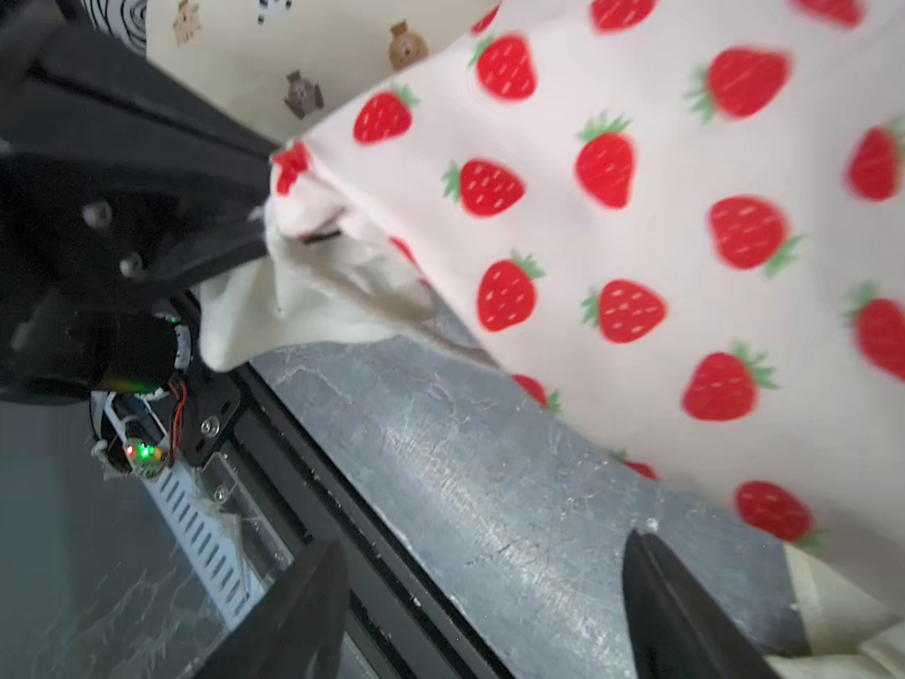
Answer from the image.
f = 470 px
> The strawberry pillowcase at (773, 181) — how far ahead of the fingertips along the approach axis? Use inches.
1.8
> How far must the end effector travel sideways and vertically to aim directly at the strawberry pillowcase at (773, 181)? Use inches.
right by 2.6, then up by 2.4
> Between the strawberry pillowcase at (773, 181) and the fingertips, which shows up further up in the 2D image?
the strawberry pillowcase at (773, 181)
